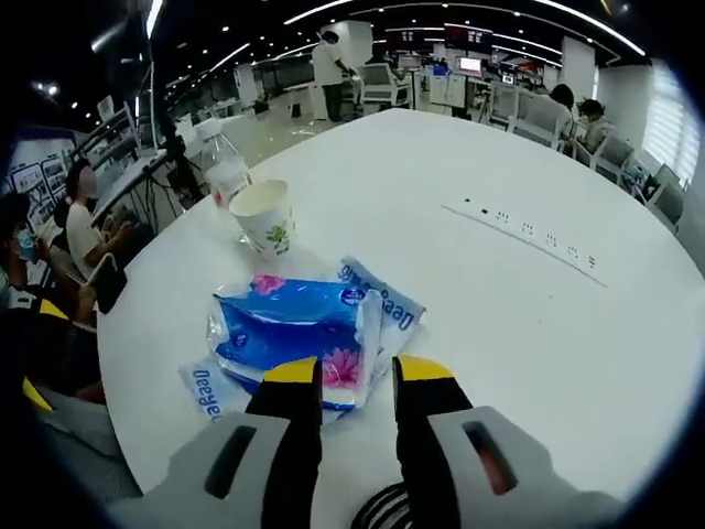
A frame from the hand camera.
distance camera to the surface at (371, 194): 35.1 centimetres
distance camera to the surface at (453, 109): 295.9 centimetres
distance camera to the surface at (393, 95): 215.3 centimetres
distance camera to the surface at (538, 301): 19.2 centimetres
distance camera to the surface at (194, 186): 62.1 centimetres
